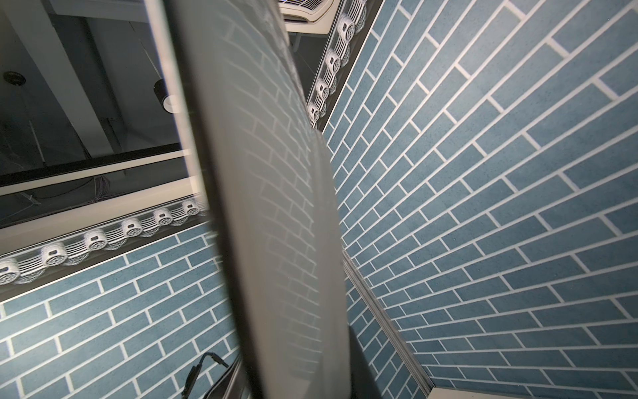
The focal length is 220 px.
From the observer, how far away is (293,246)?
0.237ft

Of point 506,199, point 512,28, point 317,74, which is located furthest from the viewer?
point 317,74

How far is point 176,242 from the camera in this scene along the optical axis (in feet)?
2.24

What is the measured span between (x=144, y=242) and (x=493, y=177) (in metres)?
0.89

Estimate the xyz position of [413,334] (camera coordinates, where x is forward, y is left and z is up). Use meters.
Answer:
(0.757, -0.300, -0.394)

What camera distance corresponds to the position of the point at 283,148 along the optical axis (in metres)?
0.07

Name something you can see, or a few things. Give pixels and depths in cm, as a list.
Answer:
- plate [276, 241]: 6.7 cm

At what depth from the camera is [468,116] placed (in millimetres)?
441

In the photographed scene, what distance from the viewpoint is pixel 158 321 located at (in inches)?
22.87

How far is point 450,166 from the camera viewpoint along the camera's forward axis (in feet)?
1.62

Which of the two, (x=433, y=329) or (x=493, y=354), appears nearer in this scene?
(x=493, y=354)

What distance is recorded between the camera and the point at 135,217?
67.0 cm

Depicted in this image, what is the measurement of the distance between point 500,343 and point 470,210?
32.5 cm

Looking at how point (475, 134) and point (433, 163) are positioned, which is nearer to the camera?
point (475, 134)

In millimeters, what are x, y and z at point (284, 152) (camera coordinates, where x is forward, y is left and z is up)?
(72, 13, 17)

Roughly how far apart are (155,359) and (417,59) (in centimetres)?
87.9

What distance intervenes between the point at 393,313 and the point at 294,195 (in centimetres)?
84.4

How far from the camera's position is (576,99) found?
0.33 metres
